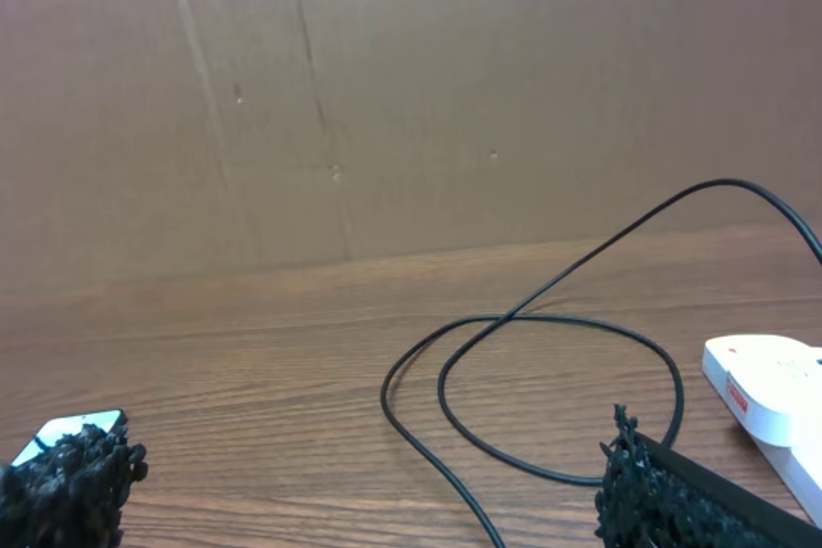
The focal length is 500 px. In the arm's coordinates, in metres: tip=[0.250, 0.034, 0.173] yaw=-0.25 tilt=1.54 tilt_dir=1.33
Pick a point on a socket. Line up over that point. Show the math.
Socket: pixel (789, 400)
Where the gripper would land: below the picture
Gap right in the picture ≈ 0.197 m
Gap up in the picture ≈ 0.132 m
Picture right, in the arm's axes = (cos(yaw), sin(yaw)) = (cos(-0.25), sin(-0.25)) = (0.969, -0.247)
Picture up, in the arm's axes = (-sin(yaw), cos(yaw)) = (0.247, 0.969)
Move = gap right × picture right + gap up × picture up = 0.197 × (0.969, -0.247) + 0.132 × (0.247, 0.969) = (0.223, 0.079) m
New position = tip + move = (0.250, 0.034) + (0.223, 0.079) = (0.473, 0.113) m
Length of the move = √(0.223² + 0.079²) = 0.237 m
Lined up already (within 0.02 m)? 0.237 ≥ 0.02, so no
